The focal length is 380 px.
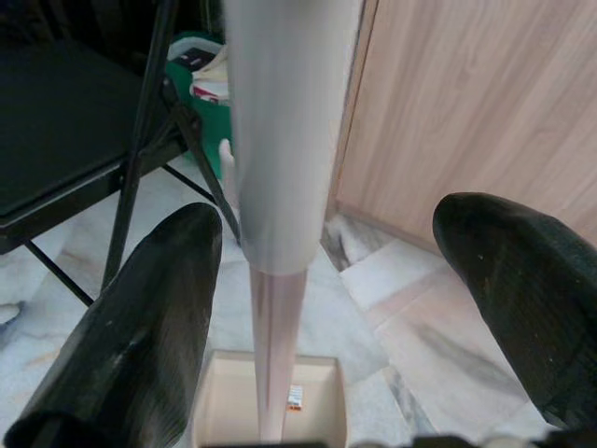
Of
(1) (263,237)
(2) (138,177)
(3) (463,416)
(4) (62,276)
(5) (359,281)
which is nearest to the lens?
(1) (263,237)

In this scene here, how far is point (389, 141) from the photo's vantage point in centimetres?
72.6

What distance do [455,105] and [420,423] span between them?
569 millimetres

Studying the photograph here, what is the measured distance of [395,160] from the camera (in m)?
0.748

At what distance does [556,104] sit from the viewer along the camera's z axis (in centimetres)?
54.5

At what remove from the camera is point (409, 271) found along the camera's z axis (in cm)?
90.3

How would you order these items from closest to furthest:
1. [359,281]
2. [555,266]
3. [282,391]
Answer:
[555,266] < [282,391] < [359,281]

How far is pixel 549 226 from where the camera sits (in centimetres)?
7.1

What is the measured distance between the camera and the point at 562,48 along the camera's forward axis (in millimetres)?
498

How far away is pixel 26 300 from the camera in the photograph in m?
0.777

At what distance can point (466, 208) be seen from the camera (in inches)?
3.54

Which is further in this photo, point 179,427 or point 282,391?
point 282,391

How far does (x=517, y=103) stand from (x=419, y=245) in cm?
40.3

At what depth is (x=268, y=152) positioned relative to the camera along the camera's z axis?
74 millimetres

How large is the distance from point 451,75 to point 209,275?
60.8 cm

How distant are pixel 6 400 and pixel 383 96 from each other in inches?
33.26

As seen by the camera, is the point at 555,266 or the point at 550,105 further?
the point at 550,105

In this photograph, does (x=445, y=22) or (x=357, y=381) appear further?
(x=357, y=381)

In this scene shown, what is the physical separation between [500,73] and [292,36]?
0.607 meters

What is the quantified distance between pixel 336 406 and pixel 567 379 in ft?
2.222

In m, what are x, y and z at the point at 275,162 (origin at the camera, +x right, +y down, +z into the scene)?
(-0.005, -0.012, 0.076)

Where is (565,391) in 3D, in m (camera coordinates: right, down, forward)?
(0.044, 0.028, 0.063)

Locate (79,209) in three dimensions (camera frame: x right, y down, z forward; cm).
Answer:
(-28.3, -1.5, 48.1)
